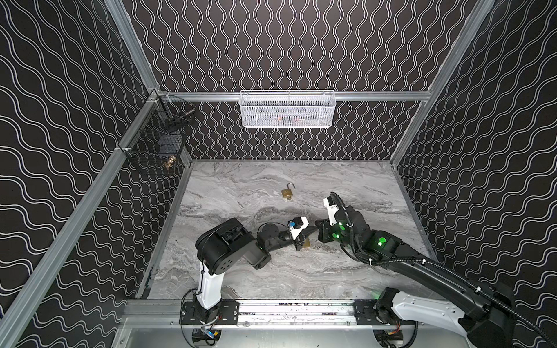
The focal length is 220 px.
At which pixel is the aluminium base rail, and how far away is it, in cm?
(254, 316), 76.0 cm
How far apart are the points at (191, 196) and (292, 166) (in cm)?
55.4
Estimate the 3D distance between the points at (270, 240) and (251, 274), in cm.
23.1
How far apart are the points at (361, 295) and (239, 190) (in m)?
0.699
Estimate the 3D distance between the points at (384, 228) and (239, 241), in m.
0.725
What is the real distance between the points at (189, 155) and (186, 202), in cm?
31.4
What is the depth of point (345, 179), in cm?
113.9
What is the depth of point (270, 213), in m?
1.021
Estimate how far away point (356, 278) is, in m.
0.834
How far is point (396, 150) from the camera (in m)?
1.201
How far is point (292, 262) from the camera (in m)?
0.875
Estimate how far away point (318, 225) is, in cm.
75.3
